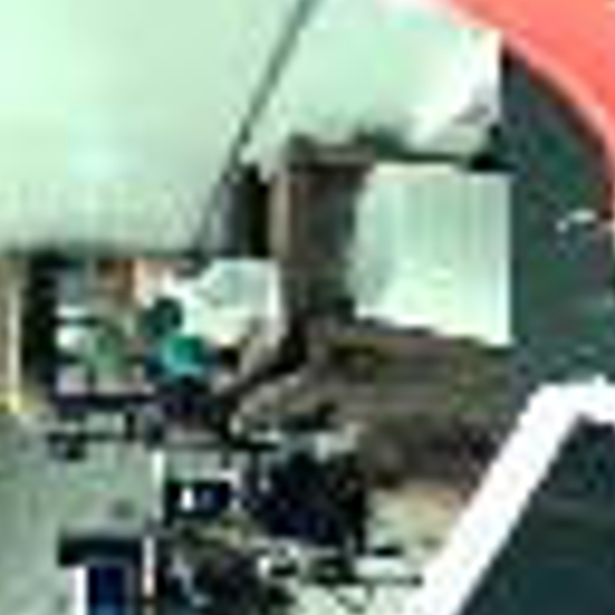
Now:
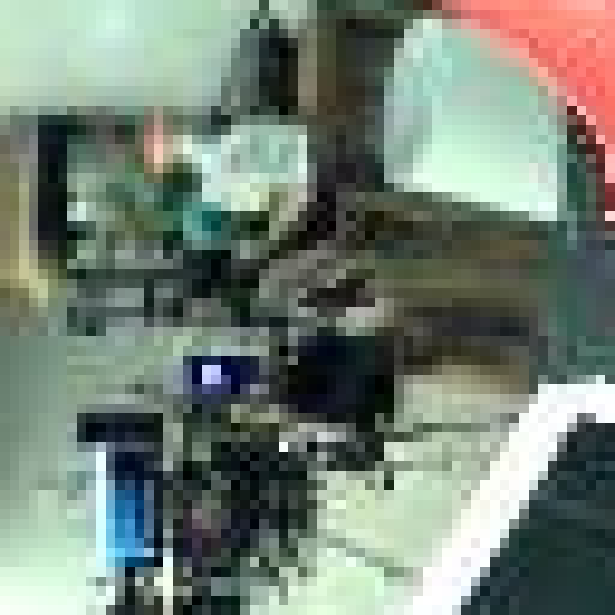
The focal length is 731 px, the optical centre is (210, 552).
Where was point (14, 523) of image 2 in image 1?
out of view
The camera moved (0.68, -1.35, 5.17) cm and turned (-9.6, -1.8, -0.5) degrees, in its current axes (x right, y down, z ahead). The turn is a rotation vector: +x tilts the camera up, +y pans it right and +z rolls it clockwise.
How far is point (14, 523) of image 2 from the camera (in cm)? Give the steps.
In image 1: out of view, so can't triangulate
Depth ≈ 635.0 cm
